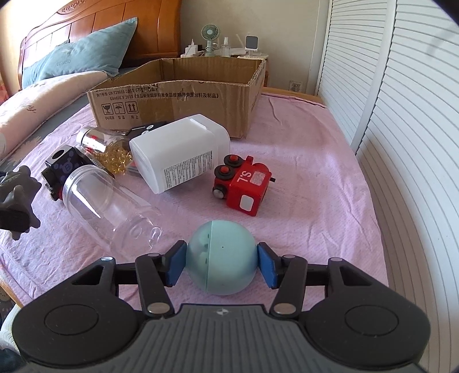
In a vertically flipped version of this photo, is the black cube toy on the left or right? Left
With only the camera's flash lighting them and equally reflective surfaces, which should I tell someone will look brighter, the black cube toy or the pale teal ball? The pale teal ball
Of the two ends of the x-interval covering the black cube toy and the red toy train, which, left or right, is set by the red toy train? Right
If the camera focused exactly on the pale teal ball, would the red toy train be blurred because it lies in front of the focus or behind the focus? Behind the focus
